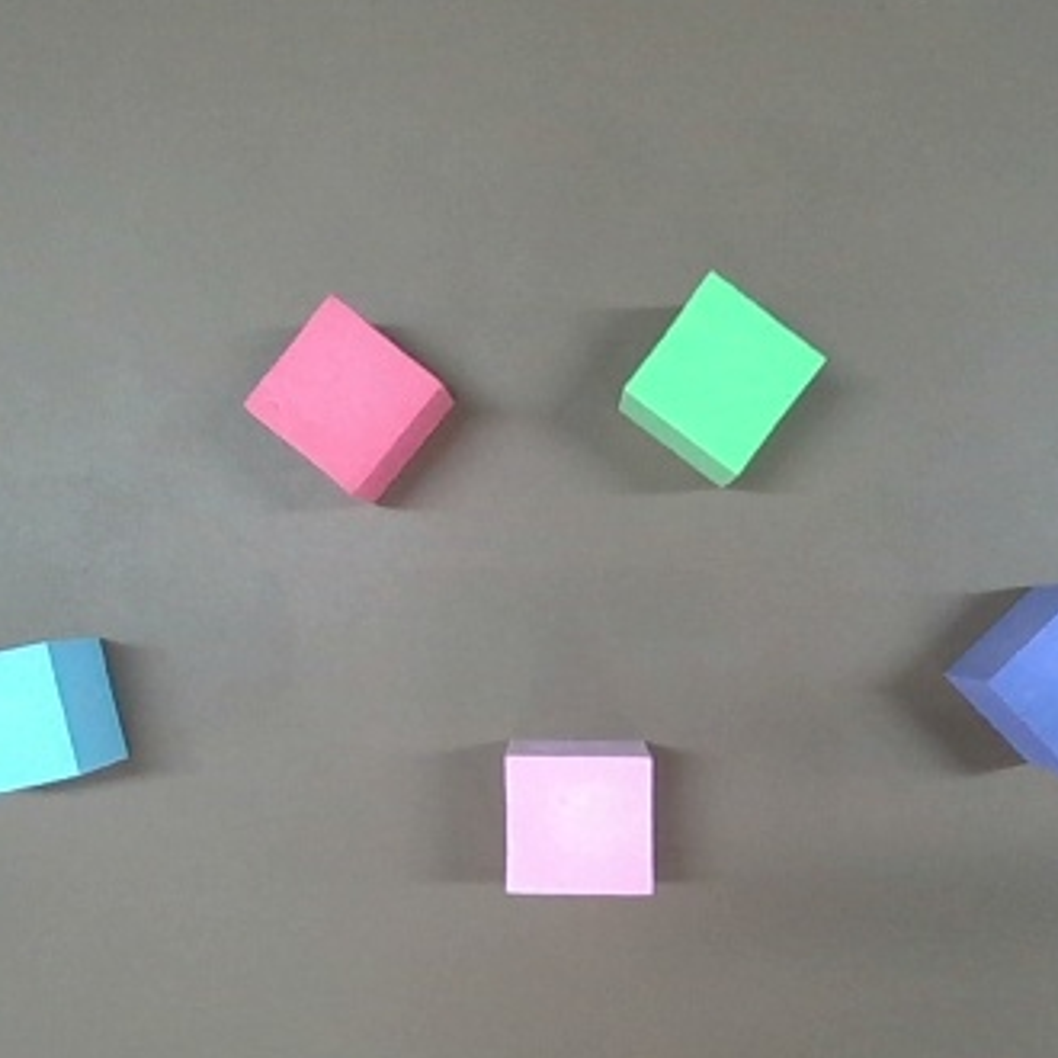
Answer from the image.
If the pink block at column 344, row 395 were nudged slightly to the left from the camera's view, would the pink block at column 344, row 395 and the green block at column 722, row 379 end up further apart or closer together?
Further apart

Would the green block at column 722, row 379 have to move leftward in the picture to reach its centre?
Yes

